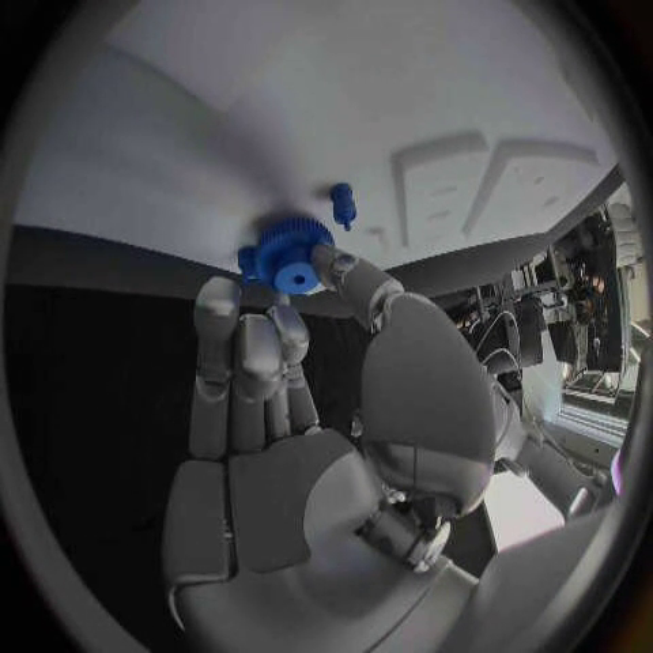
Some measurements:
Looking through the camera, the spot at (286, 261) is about 0.116 metres away.
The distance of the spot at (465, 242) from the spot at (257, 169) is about 0.222 metres.
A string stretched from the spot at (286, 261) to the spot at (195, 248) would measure 0.077 metres.
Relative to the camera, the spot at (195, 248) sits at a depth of 0.118 metres.
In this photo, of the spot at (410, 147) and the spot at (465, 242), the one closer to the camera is the spot at (410, 147).
